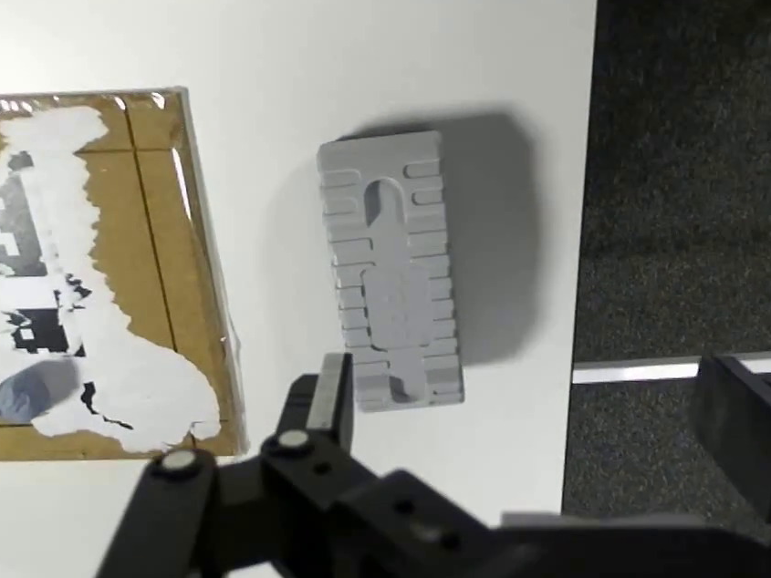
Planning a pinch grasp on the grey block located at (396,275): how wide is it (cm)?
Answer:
The grey block located at (396,275) is approximately 4.9 cm in width.
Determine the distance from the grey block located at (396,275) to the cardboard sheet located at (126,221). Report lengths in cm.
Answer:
Going straight from the grey block located at (396,275) to the cardboard sheet located at (126,221) covers 14.5 cm.
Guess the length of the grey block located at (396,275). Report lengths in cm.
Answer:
The overall length of the grey block located at (396,275) works out to 12.3 cm.
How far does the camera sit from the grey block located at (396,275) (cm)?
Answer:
The distance between the camera and the grey block located at (396,275) comes out to 27.9 cm.
